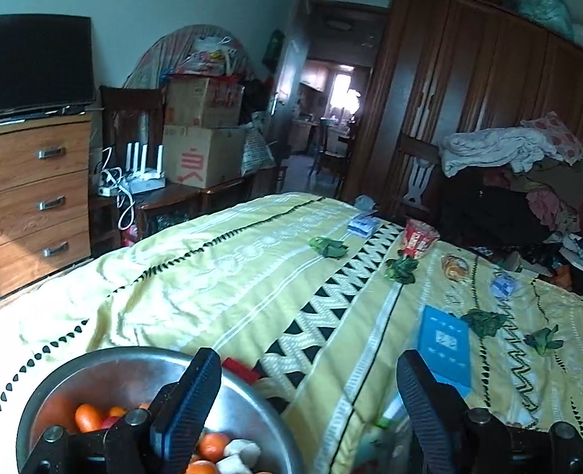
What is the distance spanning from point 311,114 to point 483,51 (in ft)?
13.110

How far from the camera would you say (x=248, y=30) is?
211.0 centimetres

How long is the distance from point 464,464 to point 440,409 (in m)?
0.020

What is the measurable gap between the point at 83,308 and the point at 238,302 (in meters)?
0.300

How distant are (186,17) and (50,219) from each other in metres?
1.438

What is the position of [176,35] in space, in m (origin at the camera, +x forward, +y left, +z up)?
(1.518, 0.700, 1.228)

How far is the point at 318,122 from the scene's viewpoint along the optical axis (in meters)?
5.302

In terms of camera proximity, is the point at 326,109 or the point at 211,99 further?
the point at 326,109

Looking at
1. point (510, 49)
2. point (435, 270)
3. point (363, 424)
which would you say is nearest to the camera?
point (363, 424)

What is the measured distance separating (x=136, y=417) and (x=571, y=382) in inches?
37.83

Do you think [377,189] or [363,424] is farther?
[377,189]

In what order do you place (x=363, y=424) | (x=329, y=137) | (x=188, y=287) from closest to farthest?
(x=363, y=424) < (x=188, y=287) < (x=329, y=137)

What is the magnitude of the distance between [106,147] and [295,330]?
1.397m

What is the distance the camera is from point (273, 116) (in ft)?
7.508

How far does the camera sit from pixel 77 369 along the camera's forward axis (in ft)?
0.859

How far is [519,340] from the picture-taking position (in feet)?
2.286

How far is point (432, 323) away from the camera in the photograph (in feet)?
1.374

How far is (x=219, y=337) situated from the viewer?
0.495 meters

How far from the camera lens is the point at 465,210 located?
1470 millimetres

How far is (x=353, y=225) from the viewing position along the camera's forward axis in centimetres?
110.7

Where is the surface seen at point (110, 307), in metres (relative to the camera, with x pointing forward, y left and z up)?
(0.468, 0.313, -0.111)

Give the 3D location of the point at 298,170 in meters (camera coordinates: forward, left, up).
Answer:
(4.834, -0.103, 1.044)

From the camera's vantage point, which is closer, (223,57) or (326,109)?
(223,57)
